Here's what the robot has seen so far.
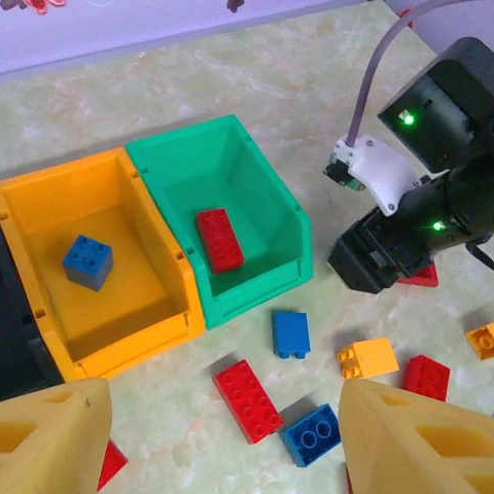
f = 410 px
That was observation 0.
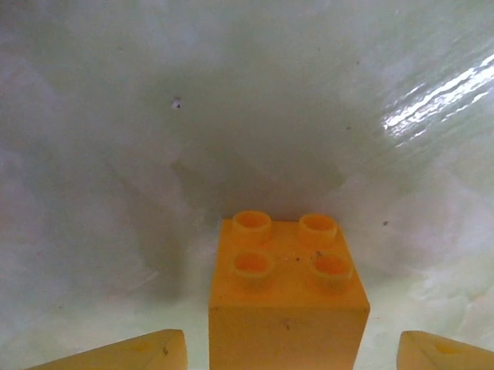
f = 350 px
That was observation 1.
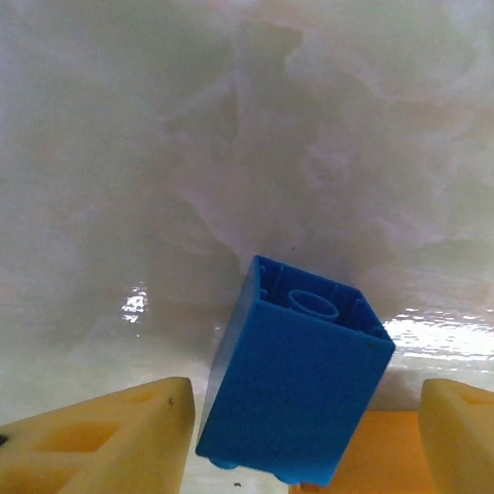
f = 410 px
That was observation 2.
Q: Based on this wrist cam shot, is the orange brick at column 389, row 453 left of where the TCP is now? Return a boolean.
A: false
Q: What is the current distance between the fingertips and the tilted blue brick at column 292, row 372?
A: 1.4 centimetres
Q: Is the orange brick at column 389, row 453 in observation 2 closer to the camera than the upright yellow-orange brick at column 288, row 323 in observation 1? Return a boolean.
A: false
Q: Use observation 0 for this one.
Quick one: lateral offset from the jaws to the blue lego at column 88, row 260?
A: 12.1 centimetres to the left
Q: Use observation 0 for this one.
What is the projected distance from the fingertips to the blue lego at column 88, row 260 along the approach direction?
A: 23.2 centimetres
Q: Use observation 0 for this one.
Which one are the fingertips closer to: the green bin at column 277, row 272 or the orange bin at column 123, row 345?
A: the orange bin
